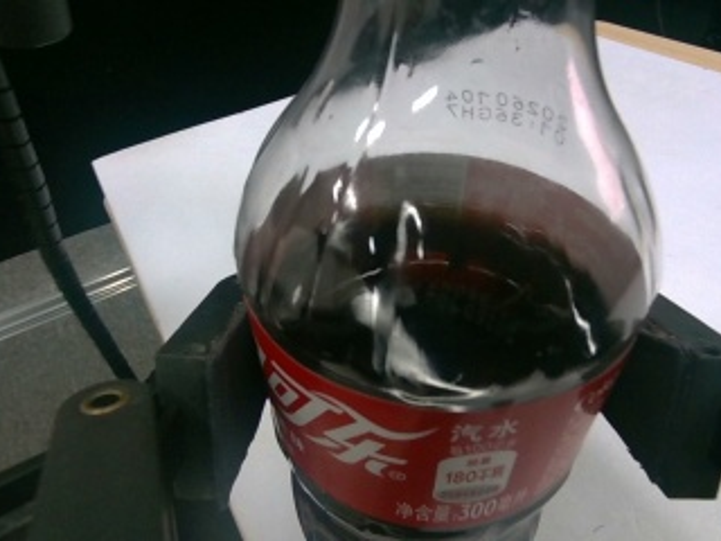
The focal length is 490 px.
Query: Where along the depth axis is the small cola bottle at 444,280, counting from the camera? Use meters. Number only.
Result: 0.062
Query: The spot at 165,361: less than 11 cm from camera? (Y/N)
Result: Y
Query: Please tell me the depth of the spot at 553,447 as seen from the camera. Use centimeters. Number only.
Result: 6.9
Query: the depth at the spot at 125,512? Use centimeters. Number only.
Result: 4.9
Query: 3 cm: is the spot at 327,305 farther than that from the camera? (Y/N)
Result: Y
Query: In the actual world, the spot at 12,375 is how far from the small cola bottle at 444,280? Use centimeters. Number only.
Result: 116.3
